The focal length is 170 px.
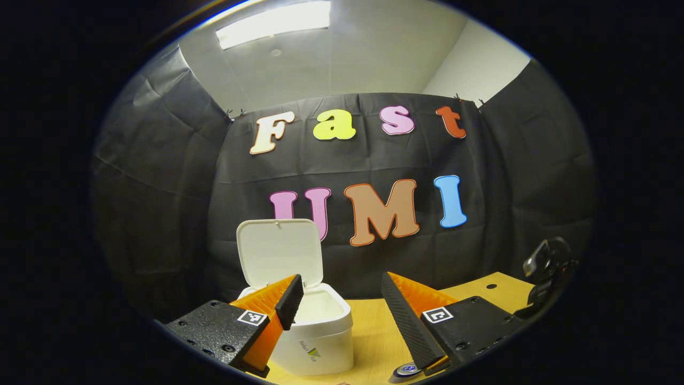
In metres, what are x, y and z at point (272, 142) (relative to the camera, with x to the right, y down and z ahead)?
(-0.386, -0.325, 0.841)

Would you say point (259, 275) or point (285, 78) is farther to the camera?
point (285, 78)

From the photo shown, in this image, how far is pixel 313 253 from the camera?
36.3 cm

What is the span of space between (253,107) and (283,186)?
1840mm

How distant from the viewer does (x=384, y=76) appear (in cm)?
141.4

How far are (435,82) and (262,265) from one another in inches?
81.42

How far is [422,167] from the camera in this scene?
709mm

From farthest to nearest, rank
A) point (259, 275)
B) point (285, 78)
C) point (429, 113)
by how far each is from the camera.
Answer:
1. point (285, 78)
2. point (429, 113)
3. point (259, 275)

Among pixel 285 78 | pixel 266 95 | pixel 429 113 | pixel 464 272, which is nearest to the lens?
pixel 464 272

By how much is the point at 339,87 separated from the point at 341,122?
4.302 feet

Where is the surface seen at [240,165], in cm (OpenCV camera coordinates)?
(-57.9, -18.5, 82.5)

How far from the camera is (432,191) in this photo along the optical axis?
0.691m

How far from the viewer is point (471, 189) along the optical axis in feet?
2.029

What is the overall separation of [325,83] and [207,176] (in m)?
1.676

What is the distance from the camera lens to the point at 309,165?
2.600 feet

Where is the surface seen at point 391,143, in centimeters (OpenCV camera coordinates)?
(24.3, -28.1, 75.9)

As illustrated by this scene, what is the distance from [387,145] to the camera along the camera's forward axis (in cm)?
76.2

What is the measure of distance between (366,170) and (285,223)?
0.506 m

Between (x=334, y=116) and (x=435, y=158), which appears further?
(x=334, y=116)

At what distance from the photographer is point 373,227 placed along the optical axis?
708 mm

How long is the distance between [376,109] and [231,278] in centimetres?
132.9

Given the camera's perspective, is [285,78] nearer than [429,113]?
No

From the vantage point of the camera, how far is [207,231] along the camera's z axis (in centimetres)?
68.4
